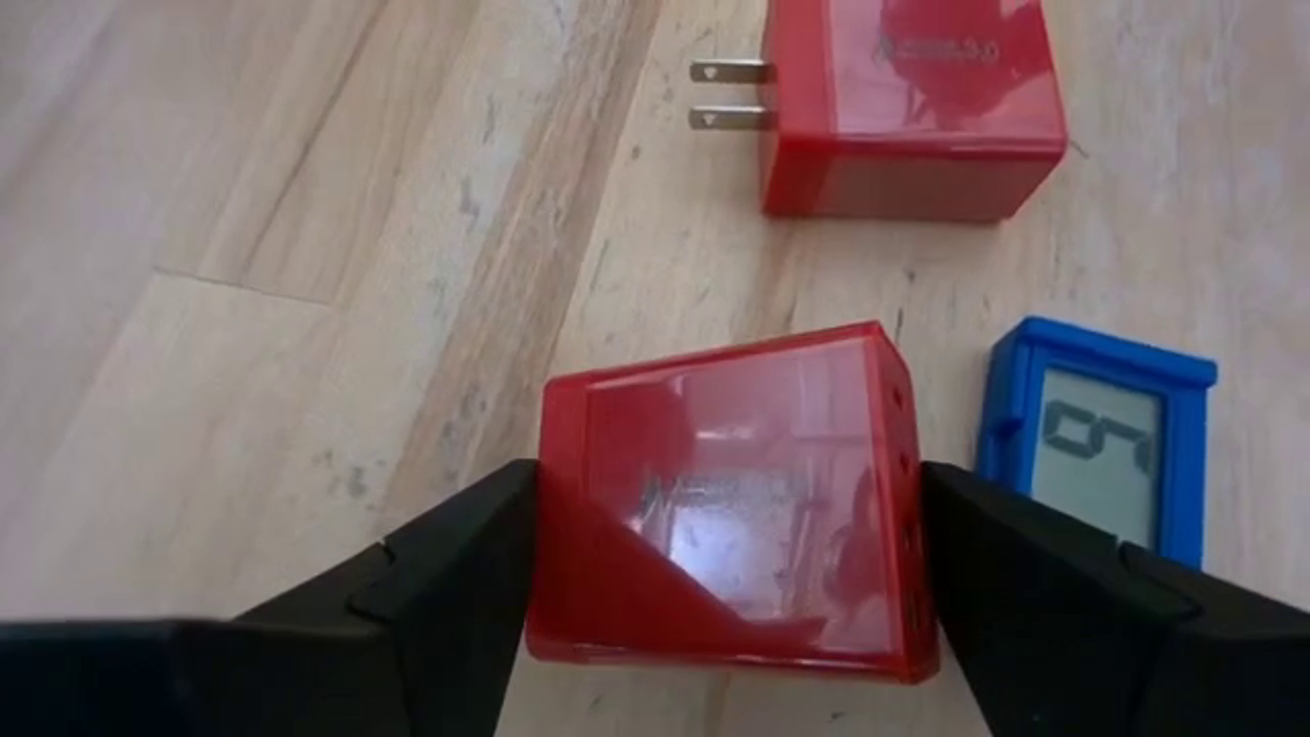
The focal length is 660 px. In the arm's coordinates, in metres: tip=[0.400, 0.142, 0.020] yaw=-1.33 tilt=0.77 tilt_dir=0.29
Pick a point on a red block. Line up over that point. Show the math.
Red block: pixel (729, 521)
Going straight down, the gripper lands at: (723, 484)
Gap right in the picture ~ 0.000 m
Gap up in the picture ~ -0.009 m
Picture right, in the arm's axes = (cos(yaw), sin(yaw)) = (cos(-1.33), sin(-1.33)) = (0.238, -0.971)
Picture up, in the arm's axes = (-sin(yaw), cos(yaw)) = (0.971, 0.238)
Move = gap right * picture right + gap up * picture up = 0.000 * (0.238, -0.971) + (-0.009) * (0.971, 0.238) = (-0.009, -0.002) m
Goal = tip + move = (0.400, 0.142) + (-0.009, -0.002) = (0.391, 0.140) m
Distance to move = sqrt((-0.009)**2 + (-0.002)**2) = 0.009 m
Lined up before moving (within 0.02 m)? 0.009 < 0.02, so yes
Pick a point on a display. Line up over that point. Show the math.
Display: pixel (1094, 443)
Going straight down, the gripper lands at: (723, 484)
Gap right in the picture ~ 0.068 m
Gap up in the picture ~ 0.010 m
Picture right, in the arm's axes = (cos(yaw), sin(yaw)) = (cos(-1.33), sin(-1.33)) = (0.238, -0.971)
Picture up, in the arm's axes = (-sin(yaw), cos(yaw)) = (0.971, 0.238)
Move = gap right * picture right + gap up * picture up = 0.068 * (0.238, -0.971) + 0.010 * (0.971, 0.238) = (0.026, -0.064) m
Goal = tip + move = (0.400, 0.142) + (0.026, -0.064) = (0.426, 0.078) m
Distance to move = sqrt(0.026**2 + (-0.064)**2) = 0.069 m
Lined up before moving (within 0.02 m)? 0.069 >= 0.02, so no
